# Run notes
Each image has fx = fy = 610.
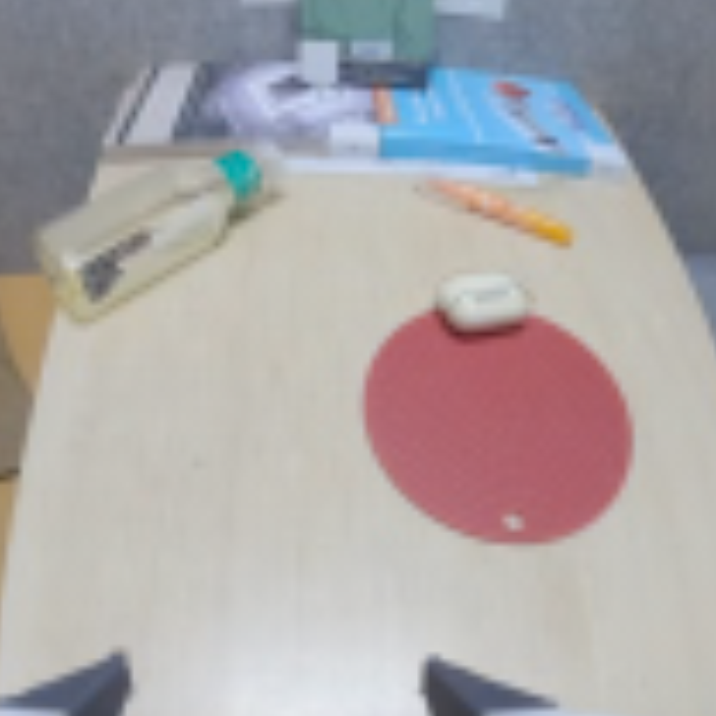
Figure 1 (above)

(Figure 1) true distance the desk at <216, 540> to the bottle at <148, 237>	20.8 centimetres
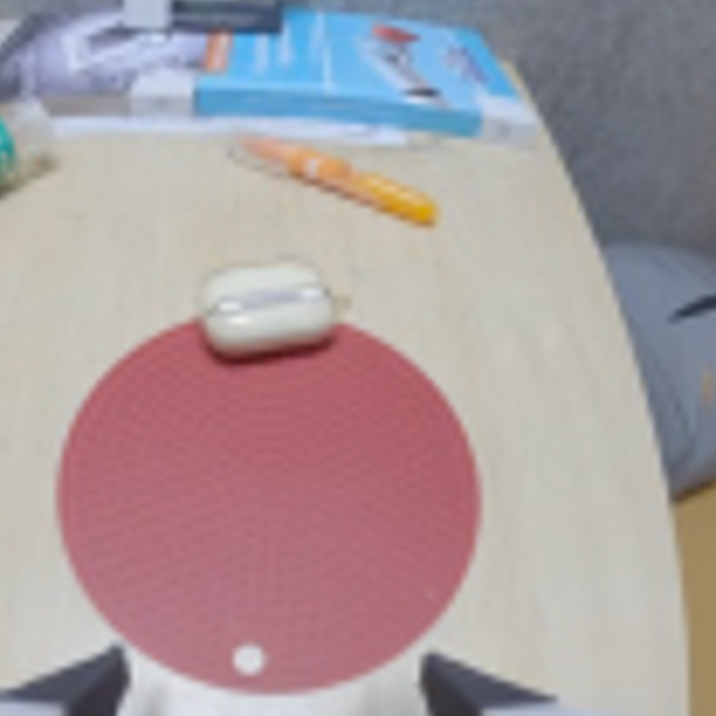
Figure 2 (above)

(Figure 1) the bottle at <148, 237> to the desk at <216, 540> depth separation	8.5 centimetres
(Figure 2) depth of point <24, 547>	20.1 centimetres
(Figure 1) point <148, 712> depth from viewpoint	23.2 centimetres
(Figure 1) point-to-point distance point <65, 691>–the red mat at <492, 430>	29.1 centimetres
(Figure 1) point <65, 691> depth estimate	9.5 centimetres
